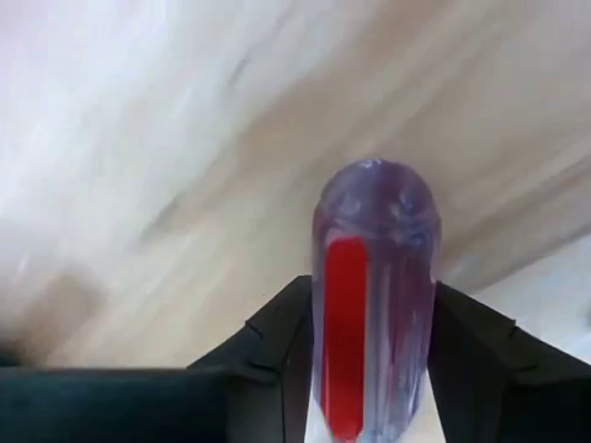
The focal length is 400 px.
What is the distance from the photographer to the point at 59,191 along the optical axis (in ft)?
0.382

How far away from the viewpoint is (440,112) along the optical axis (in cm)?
8.1

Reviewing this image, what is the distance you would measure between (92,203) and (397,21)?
0.092 meters

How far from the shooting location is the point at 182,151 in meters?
0.101

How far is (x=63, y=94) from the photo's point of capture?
0.101m

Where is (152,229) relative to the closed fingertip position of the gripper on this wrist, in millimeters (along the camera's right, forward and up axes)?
(-59, 7, 18)

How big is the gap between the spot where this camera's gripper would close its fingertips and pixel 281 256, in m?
0.025

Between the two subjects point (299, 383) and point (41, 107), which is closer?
point (299, 383)

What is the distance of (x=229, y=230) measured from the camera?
109 mm

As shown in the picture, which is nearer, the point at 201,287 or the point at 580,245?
the point at 580,245

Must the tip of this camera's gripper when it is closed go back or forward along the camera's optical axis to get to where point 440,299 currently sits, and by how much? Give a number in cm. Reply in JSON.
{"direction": "back", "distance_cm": 2.3}

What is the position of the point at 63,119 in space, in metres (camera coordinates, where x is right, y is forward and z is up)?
(-0.058, 0.105, 0.026)

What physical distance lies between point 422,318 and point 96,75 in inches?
3.70

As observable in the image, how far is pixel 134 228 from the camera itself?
116mm

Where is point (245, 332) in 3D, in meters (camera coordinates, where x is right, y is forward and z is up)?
(-0.009, 0.073, -0.020)

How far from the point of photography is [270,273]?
0.369ft

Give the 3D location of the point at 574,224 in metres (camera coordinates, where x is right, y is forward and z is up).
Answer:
(0.063, 0.084, -0.001)

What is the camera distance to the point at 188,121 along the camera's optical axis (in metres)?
0.096

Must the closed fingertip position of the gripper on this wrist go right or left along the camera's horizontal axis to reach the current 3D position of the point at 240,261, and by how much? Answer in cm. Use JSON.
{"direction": "left", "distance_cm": 3.4}

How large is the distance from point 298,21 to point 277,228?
49 millimetres

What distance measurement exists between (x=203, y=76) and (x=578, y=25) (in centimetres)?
7.5

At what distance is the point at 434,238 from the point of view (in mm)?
91

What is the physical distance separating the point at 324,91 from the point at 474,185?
0.039 meters

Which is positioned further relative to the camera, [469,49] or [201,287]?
[201,287]

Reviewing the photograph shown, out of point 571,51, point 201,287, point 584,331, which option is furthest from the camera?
point 201,287

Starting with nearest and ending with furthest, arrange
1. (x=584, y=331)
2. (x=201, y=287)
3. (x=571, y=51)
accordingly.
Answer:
1. (x=571, y=51)
2. (x=584, y=331)
3. (x=201, y=287)

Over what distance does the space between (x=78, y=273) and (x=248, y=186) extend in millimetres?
69
